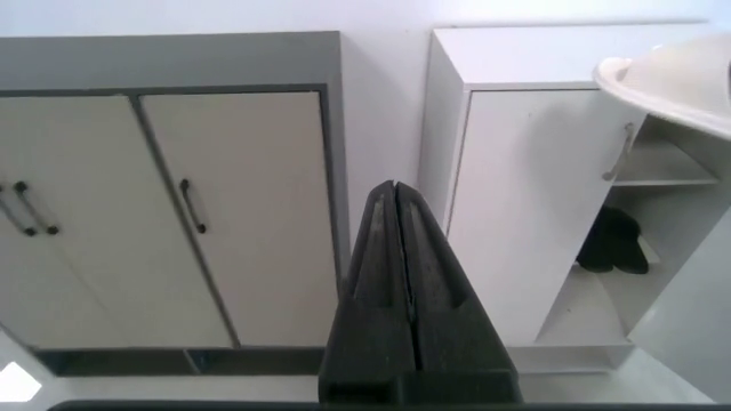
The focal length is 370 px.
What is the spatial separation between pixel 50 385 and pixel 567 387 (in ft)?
4.731

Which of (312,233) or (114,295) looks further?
(114,295)

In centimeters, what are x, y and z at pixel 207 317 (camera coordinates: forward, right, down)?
(90.0, -35.4, 24.4)

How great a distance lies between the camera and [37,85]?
0.568 metres

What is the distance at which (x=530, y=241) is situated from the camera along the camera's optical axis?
728 mm

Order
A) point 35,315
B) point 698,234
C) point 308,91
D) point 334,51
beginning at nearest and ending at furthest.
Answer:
point 308,91 < point 334,51 < point 698,234 < point 35,315

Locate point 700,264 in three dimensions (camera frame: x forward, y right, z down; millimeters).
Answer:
(757, 686, 100)

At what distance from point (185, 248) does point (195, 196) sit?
0.139m

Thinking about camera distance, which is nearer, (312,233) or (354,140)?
(312,233)

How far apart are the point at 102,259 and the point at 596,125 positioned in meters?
0.927

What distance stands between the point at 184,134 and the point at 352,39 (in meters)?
0.396

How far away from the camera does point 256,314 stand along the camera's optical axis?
88.9 centimetres

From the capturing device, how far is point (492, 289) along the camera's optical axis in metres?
0.827

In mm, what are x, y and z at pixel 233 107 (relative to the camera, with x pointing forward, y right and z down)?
(555, -181, -153)

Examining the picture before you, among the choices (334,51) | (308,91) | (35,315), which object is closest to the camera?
(308,91)

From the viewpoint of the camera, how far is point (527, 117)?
55.7 centimetres

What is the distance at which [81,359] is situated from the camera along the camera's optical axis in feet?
3.532

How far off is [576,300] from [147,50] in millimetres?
1177

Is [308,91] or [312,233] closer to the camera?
[308,91]

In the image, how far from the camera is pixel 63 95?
1.824ft

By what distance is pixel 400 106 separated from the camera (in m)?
0.874

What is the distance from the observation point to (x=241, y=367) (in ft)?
3.542

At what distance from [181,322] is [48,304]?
0.293 m
